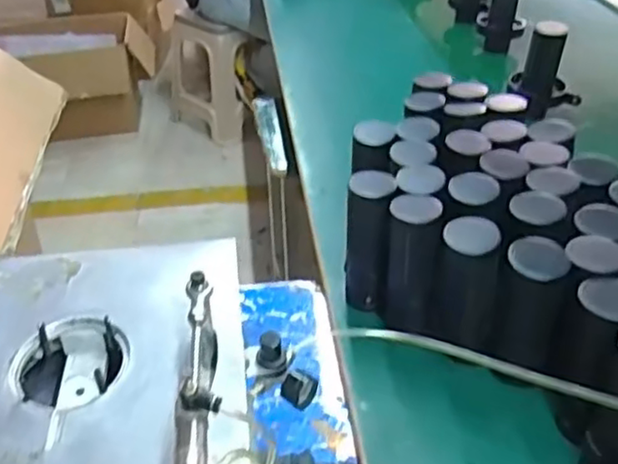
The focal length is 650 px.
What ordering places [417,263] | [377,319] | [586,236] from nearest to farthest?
1. [586,236]
2. [417,263]
3. [377,319]

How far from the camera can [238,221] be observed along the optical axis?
2109mm

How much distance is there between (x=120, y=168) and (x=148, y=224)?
372 millimetres

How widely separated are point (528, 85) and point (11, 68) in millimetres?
1059

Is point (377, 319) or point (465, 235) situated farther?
point (377, 319)

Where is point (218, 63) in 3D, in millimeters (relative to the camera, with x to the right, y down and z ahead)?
(-347, -647, 2428)

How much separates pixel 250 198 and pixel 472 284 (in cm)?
162.9

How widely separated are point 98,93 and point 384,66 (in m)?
1.412

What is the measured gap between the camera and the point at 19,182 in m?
1.157

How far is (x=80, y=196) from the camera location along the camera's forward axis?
2265mm

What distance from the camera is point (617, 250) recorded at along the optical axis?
24.98 inches

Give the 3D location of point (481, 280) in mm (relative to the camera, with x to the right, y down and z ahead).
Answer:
(167, 46, 663)

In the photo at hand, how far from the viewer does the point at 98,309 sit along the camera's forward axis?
0.612 metres

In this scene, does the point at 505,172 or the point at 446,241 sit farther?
the point at 505,172

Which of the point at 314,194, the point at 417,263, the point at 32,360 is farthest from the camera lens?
the point at 314,194

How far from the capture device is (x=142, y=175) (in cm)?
237.9

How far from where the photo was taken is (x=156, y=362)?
568 millimetres

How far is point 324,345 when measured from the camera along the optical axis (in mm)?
799

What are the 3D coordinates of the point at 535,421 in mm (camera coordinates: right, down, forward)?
(218, 182, 681)

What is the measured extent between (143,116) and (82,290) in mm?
2200

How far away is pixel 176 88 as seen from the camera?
261.4 centimetres

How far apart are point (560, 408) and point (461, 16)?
1.097 meters
